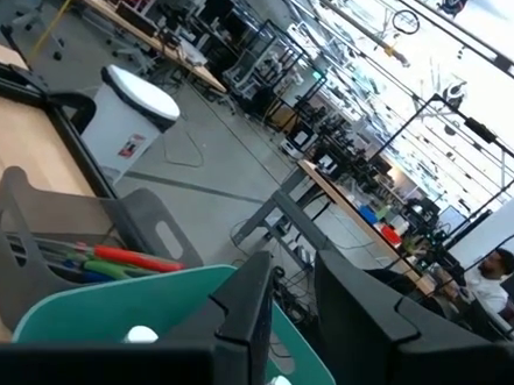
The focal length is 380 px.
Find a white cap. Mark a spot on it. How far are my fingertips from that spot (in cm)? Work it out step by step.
Where the fingertips would meet: pixel (291, 265), depth ≈ 10.9 cm
White cap: pixel (145, 333), depth ≈ 27.0 cm
Forward = object depth - fingertip depth = 27.0 - 10.9 = 16.1 cm
Right of the fingertips ≈ -9.0 cm
Down from the fingertips ≈ 7.6 cm
Total distance = sqrt(forward^2 + right^2 + down^2) = sqrt(16.1^2 + (-9.0)^2 + 7.6^2) = 19.9 cm
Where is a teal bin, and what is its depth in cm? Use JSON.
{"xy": [85, 314], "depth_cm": 24.9}
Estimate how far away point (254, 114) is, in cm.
528.4
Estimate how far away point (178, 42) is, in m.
2.828
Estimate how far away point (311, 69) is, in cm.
500.1
